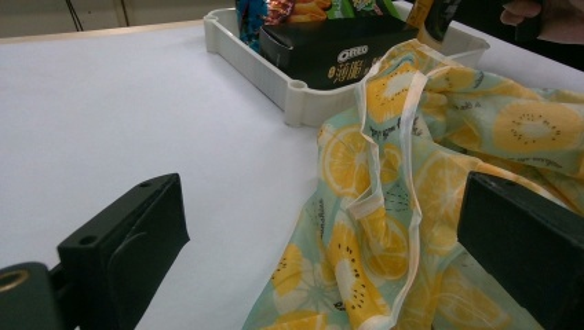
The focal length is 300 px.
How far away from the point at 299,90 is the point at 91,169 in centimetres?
16.0

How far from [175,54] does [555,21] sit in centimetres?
43.1

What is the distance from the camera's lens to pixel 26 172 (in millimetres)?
194

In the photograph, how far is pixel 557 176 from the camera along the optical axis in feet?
0.765

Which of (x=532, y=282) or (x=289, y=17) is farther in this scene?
(x=289, y=17)

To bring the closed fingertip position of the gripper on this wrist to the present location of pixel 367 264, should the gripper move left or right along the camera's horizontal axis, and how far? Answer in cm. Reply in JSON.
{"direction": "right", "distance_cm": 2.4}

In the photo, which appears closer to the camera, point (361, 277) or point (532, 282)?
point (532, 282)

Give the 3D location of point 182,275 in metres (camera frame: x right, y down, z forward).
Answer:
(-0.058, 0.059, 0.158)

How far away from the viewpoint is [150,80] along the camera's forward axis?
0.950 ft

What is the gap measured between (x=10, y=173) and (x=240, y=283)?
16.8 cm

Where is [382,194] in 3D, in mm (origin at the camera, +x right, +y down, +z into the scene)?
(40, 13, 134)

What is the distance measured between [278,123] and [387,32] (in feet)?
0.523

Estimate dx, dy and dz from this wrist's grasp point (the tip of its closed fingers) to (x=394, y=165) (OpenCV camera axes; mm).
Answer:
(39, -7, 27)

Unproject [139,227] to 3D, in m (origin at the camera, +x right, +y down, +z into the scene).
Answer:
(-0.035, 0.014, 0.068)

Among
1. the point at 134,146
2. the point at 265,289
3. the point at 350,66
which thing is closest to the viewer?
the point at 265,289

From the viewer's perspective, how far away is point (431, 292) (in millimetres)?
117

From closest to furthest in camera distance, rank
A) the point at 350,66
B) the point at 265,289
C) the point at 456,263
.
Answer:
1. the point at 456,263
2. the point at 265,289
3. the point at 350,66

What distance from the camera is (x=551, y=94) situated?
0.737 feet

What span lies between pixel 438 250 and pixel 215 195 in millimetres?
136

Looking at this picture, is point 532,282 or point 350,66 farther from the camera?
point 350,66

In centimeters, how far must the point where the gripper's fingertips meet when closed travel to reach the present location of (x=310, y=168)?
11.5

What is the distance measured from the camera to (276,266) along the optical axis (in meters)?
0.169

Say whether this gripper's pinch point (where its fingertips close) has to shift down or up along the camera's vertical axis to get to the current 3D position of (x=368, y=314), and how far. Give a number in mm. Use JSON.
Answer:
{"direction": "down", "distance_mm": 50}

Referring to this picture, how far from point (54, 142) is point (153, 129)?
0.068 m

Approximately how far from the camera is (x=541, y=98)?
217 millimetres

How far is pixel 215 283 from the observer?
0.158 metres

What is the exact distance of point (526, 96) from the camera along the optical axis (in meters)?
0.215
